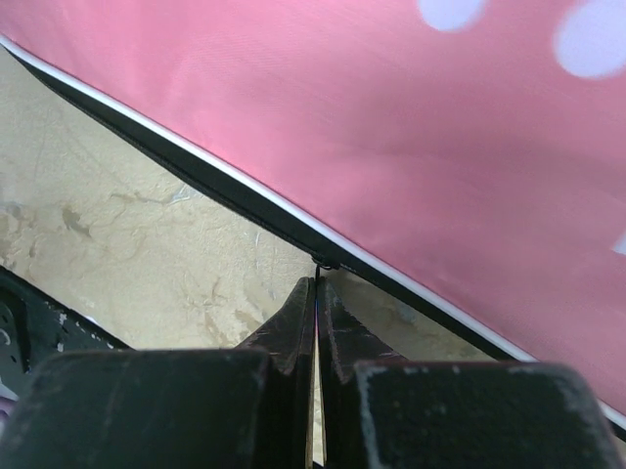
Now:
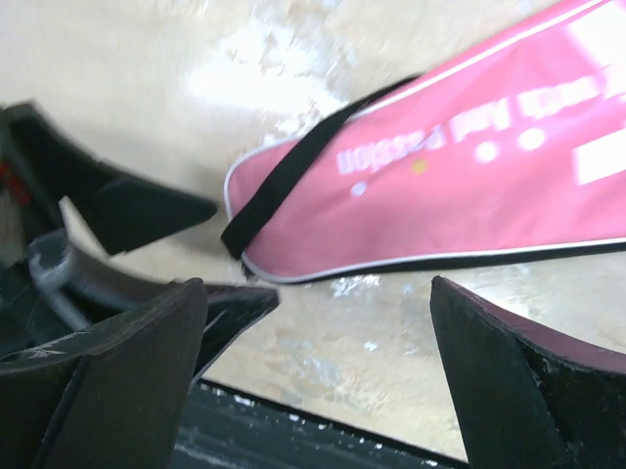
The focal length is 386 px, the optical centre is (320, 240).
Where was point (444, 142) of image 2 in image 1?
out of view
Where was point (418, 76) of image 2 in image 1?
out of view
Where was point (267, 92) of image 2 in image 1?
out of view
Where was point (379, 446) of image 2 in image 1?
out of view
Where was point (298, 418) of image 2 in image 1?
out of view
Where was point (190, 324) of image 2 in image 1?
on the gripper
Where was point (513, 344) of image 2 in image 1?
on the gripper
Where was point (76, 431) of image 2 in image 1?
on the gripper
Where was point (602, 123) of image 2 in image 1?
out of view
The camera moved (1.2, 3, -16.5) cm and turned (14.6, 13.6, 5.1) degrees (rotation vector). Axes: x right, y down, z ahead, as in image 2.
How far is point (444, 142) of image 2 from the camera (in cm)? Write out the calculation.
Same point in image 1: out of view, so can't triangulate
Depth ~ 22.7 cm
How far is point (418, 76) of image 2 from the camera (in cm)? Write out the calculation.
Same point in image 1: out of view, so can't triangulate
Depth ~ 25.3 cm
